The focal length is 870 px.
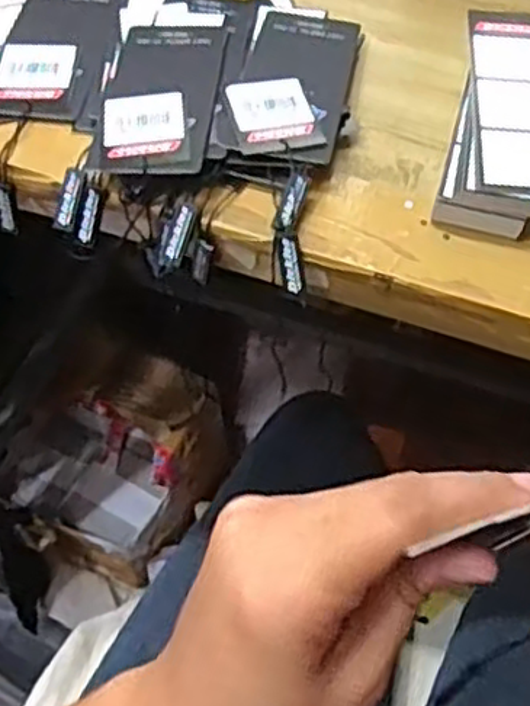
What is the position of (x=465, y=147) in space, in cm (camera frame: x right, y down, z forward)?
(8.7, -8.9, 36.8)

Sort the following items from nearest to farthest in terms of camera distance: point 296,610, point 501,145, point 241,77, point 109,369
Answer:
1. point 296,610
2. point 501,145
3. point 241,77
4. point 109,369

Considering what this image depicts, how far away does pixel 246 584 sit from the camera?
0.21 meters

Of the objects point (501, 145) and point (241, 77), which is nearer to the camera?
point (501, 145)

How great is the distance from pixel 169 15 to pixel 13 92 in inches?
3.52

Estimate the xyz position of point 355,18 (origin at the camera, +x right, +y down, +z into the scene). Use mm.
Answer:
(48, -181, 457)

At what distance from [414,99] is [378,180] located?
6.3 centimetres

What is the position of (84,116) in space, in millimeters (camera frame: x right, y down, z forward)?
(-83, -110, 408)

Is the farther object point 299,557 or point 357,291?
point 357,291

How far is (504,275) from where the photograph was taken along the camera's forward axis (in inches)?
14.11

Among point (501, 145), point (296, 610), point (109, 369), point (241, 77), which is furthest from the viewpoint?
point (109, 369)

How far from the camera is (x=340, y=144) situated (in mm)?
401

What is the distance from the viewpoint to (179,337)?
122.3 cm

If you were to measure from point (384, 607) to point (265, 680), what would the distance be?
34 millimetres

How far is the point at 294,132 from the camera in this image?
15.16 inches

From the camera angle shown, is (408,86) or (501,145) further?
(408,86)

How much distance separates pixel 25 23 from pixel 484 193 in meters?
0.26

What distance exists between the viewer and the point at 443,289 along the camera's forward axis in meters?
0.36

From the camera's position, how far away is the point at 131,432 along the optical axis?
1119mm

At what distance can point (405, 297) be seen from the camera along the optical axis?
1.204 ft

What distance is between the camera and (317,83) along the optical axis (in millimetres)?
406

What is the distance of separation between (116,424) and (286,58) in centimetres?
76.6

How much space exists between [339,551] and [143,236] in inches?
8.86
